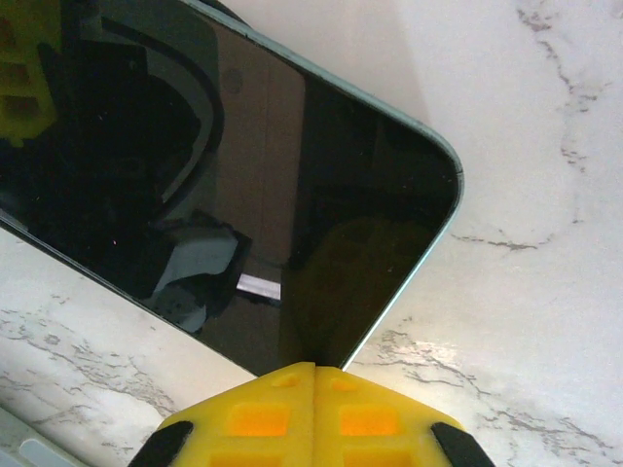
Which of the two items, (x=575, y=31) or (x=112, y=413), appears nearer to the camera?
(x=575, y=31)

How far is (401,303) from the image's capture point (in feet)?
0.32

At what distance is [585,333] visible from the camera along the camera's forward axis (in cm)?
9.1

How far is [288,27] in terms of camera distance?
8.1 cm

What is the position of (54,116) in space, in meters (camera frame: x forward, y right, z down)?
(0.089, -0.060, -0.028)

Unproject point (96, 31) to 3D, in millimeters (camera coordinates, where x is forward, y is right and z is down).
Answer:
(82, -46, -44)

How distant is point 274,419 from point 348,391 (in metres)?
0.02

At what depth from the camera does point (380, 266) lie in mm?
89

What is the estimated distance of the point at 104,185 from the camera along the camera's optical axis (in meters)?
0.09

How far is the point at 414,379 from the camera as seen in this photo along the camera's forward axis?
0.342 feet

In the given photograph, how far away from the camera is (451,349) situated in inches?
3.91

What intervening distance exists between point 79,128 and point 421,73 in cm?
7.8

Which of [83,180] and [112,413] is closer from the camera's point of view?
[83,180]

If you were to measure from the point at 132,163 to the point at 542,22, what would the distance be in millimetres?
91

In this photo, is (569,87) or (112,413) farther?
(112,413)

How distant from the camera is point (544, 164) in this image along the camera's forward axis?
0.08m

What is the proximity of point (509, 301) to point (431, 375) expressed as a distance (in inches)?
1.13

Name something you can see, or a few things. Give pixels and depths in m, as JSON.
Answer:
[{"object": "phone", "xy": [243, 175], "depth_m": 0.086}]
